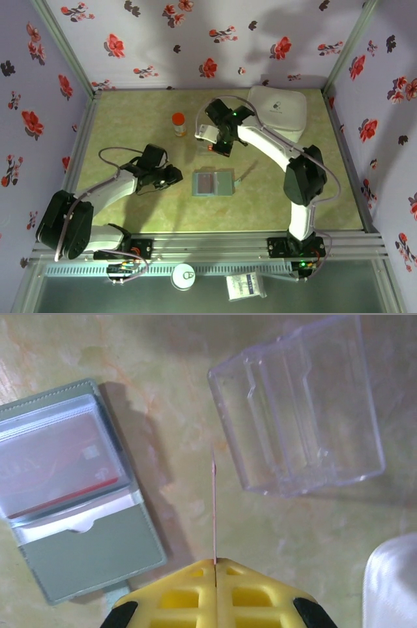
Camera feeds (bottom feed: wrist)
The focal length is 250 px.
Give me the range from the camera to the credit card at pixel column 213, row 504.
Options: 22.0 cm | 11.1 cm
22.0 cm
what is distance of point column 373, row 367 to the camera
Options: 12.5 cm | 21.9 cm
21.9 cm
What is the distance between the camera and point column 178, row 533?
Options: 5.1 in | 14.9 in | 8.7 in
8.7 in
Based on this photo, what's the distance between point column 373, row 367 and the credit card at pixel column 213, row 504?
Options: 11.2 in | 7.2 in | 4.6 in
7.2 in
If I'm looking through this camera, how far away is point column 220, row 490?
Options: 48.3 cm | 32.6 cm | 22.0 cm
22.0 cm
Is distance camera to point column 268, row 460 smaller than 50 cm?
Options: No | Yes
Yes
